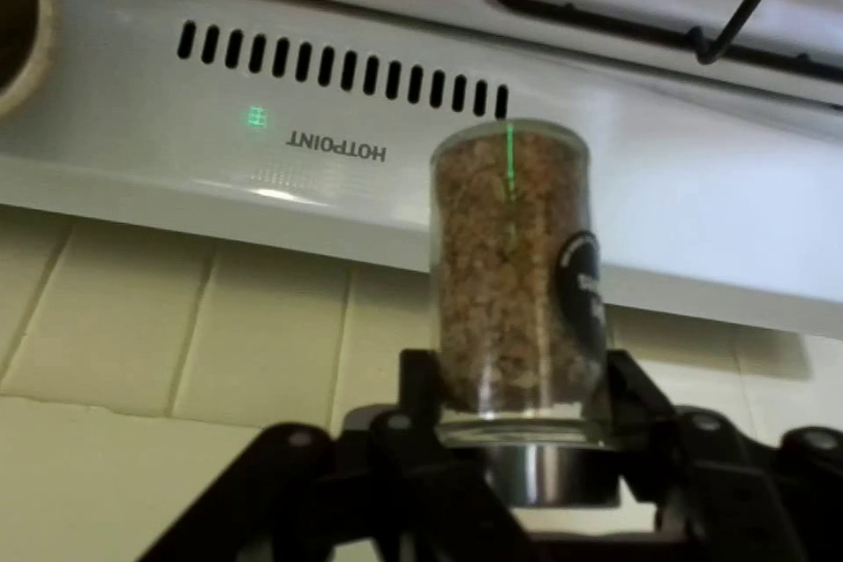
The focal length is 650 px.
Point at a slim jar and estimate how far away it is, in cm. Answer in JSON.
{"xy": [515, 249], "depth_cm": 14.9}
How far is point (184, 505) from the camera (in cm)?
28.9
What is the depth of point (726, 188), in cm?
33.0
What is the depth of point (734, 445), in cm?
11.8
